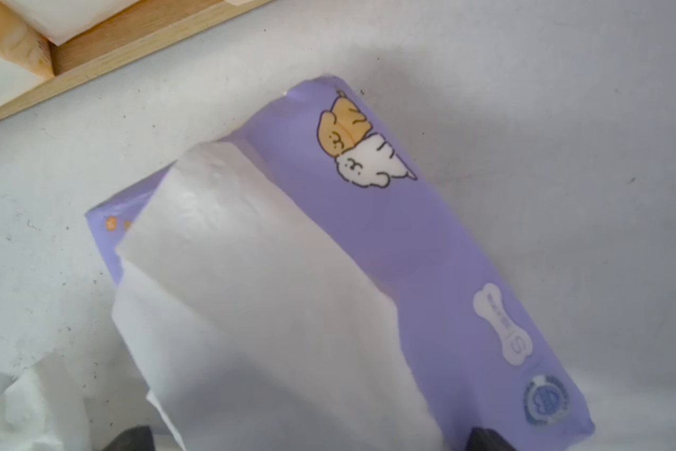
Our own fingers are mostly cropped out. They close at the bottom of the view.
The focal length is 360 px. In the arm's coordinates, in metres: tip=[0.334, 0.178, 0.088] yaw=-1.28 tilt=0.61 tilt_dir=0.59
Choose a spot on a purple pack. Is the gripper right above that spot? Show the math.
Purple pack: at (492, 379)
Where the gripper would land: (345, 382)
Gap right in the picture ≈ 0.045 m
Gap up in the picture ≈ 0.019 m
Picture right, in the arm's axes = (cos(yaw), sin(yaw)) = (cos(-1.28), sin(-1.28)) = (0.287, -0.958)
Picture up, in the arm's axes = (-sin(yaw), cos(yaw)) = (0.958, 0.287)
Move = gap right × picture right + gap up × picture up = 0.045 × (0.287, -0.958) + 0.019 × (0.958, 0.287) = (0.031, -0.038) m
New position = tip + move = (0.334, 0.178) + (0.031, -0.038) = (0.365, 0.140) m
Distance to move = √(0.031² + (-0.038)²) = 0.049 m
Lined up (within 0.02 m)? 0.049 ≥ 0.02, so no
